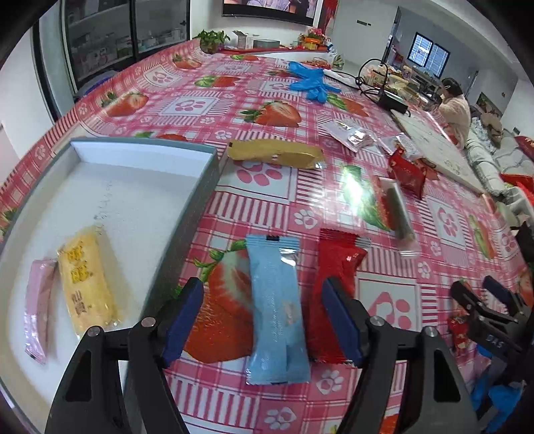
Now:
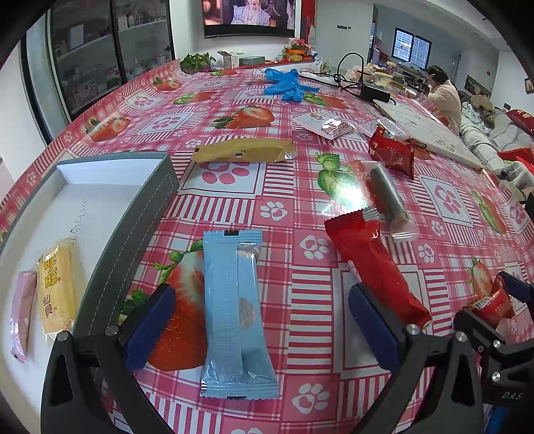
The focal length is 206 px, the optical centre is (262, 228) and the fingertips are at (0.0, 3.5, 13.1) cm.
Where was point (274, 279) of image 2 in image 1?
[306, 282]
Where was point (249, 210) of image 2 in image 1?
[284, 216]
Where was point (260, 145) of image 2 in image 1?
[294, 150]
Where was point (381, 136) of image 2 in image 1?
[400, 156]
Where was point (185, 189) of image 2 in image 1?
[221, 186]
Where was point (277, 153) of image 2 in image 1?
[309, 160]
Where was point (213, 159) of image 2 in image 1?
[248, 158]
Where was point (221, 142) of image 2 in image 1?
[253, 139]
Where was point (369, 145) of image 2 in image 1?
[387, 162]
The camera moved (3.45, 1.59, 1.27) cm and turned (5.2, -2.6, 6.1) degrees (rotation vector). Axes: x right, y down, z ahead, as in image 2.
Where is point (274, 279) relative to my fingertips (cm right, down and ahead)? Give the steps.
Match in image 1: (306, 282)
Lens distortion: small
Corrected for the turn = (306, 282) rotated by (-5.2, 2.6, -6.1) degrees = (324, 297)
Shift in x = 324 - 274 = 50 px
Pixels from centre = 324 - 262 = 62 px
Depth = (focal length * move right - pixels from centre * move ahead) / shift = (206 * 3.45 - 62 * 1.27) / 50 = (710.7 - 78.74) / 50 = 631.96 / 50 = 12.6 cm
Right of the camera = (x - centre x) * depth / focal length = (274 - 262) * 12.6 / 206 = 0.7 cm
Down from the camera = (y - centre y) * depth / focal length = (279 - 228) * 12.6 / 206 = 3.1 cm
Offset = (right, down, depth) - fingertips = (0.7, 3.1, 12.6) - (0.0, 3.5, 13.1) = (0.7, -0.4, -0.5) cm
Would the fingertips close on that exact spot? yes
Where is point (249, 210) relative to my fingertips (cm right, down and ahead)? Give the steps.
Match in image 1: (284, 216)
Lens distortion: small
Corrected for the turn = (284, 216) rotated by (-5.2, 2.6, -6.1) degrees = (293, 232)
Shift in x = 293 - 249 = 44 px
Pixels from centre = 293 - 262 = 31 px
Depth = (focal length * move right - pixels from centre * move ahead) / shift = (206 * 3.45 - 31 * 1.27) / 44 = (710.7 - 39.37) / 44 = 671.33 / 44 = 15.3 cm
Right of the camera = (x - centre x) * depth / focal length = (249 - 262) * 15.3 / 206 = -1.0 cm
Down from the camera = (y - centre y) * depth / focal length = (210 - 228) * 15.3 / 206 = -1.3 cm
Offset = (right, down, depth) - fingertips = (-1.0, -1.3, 15.3) - (0.0, 3.5, 13.1) = (-1.0, -4.8, 2.2) cm
Would the fingertips close on that exact spot? no
